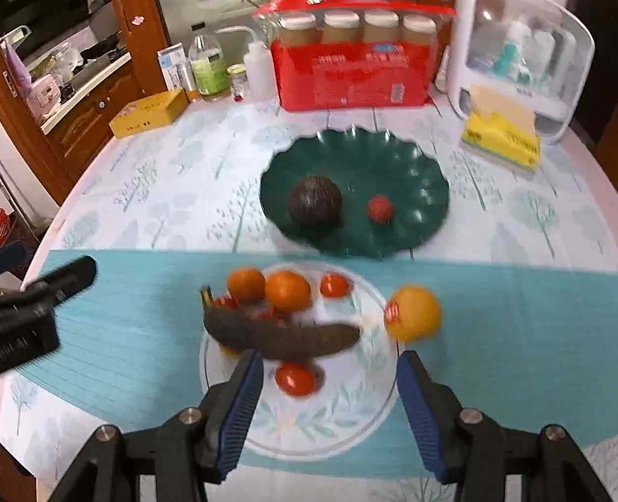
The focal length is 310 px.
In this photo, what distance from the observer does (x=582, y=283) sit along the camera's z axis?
28.1 centimetres

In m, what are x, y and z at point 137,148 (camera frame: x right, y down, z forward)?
(-0.372, -0.227, 0.556)

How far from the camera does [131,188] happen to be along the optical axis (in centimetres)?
47.1

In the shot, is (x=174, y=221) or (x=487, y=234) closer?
(x=487, y=234)

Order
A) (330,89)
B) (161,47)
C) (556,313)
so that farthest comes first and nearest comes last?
1. (161,47)
2. (330,89)
3. (556,313)

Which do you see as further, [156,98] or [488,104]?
[156,98]

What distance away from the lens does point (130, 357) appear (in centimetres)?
29.4

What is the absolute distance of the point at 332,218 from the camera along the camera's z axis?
1.088 feet

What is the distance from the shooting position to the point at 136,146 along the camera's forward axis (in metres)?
0.564

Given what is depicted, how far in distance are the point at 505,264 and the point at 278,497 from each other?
356 mm

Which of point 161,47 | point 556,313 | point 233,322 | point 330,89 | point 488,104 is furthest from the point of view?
point 161,47

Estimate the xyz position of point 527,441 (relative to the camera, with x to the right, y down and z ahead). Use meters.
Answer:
(0.061, 0.053, 0.056)

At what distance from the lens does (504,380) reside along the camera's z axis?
237mm

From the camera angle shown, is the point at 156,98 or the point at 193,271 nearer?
the point at 193,271

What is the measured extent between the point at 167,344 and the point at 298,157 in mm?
306

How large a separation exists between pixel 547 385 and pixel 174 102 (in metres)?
0.819

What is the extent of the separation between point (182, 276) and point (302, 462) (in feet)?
0.824

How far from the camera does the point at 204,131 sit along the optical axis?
0.544 m

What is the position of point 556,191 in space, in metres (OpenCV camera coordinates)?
(0.409, -0.112, 0.378)

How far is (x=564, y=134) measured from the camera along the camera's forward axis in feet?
1.586

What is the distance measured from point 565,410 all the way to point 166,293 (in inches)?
18.95

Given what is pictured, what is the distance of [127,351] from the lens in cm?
29.9

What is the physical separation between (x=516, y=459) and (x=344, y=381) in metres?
0.222
